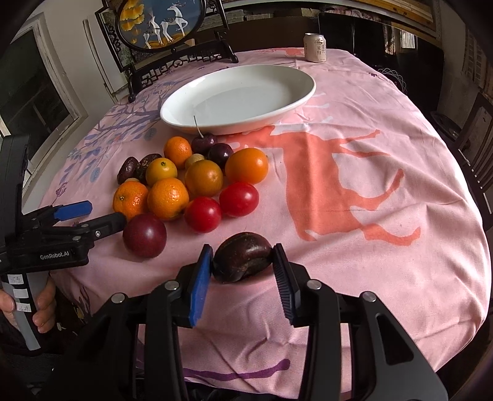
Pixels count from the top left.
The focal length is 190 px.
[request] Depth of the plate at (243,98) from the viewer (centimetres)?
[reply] approx. 28.7 centimetres
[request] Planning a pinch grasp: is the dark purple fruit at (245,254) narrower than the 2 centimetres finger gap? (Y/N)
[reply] N
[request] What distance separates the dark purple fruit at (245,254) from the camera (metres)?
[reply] approx. 0.104 metres
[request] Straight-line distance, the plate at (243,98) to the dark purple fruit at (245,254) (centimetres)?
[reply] approx. 27.3 centimetres
